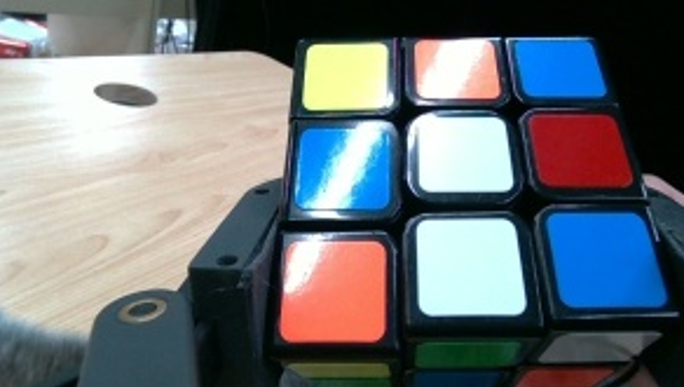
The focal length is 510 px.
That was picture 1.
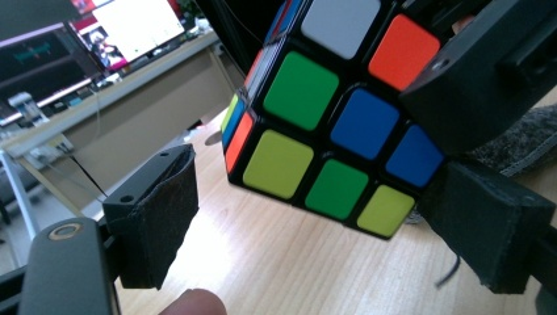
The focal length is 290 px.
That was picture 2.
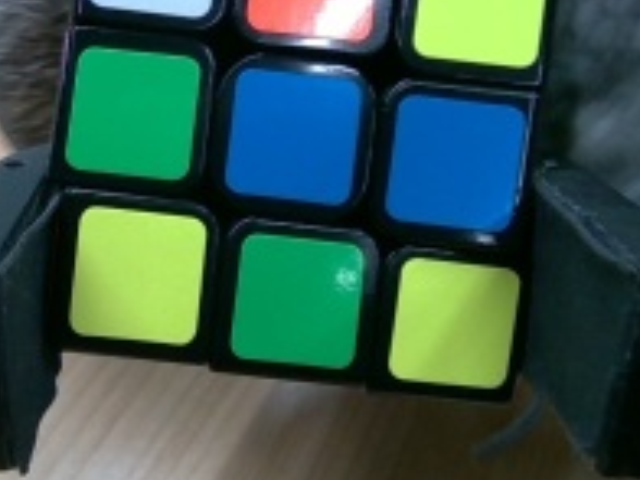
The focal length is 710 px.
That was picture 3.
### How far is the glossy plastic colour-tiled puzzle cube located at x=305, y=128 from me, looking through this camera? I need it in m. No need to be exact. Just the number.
0.09

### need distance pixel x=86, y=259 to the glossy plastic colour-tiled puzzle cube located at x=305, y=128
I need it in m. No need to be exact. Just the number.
0.03

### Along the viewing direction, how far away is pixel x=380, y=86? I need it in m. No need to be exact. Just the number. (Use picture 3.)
0.09

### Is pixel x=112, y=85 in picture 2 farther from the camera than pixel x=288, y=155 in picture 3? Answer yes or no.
yes

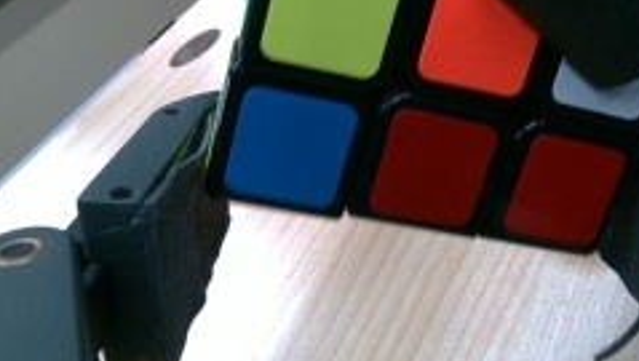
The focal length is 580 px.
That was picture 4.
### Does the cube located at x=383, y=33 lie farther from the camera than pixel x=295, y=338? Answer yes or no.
no

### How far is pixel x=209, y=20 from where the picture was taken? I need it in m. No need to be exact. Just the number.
0.50

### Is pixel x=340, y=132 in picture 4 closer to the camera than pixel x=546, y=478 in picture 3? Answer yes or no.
yes

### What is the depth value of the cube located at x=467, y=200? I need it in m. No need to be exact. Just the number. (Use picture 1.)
0.08

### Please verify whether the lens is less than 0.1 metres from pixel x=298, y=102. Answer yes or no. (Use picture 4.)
yes

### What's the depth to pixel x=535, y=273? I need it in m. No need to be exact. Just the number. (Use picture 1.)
0.08

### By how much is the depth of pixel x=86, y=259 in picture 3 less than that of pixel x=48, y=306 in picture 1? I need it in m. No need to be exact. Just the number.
0.16

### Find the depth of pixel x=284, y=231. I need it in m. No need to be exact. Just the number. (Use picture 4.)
0.25

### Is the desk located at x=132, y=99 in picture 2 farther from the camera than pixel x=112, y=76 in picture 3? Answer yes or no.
yes

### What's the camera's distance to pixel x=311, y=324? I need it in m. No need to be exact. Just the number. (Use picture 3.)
0.09

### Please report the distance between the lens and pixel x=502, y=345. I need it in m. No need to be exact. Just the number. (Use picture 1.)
0.07

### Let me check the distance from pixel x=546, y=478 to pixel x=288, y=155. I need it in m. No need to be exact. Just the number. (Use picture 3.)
0.13

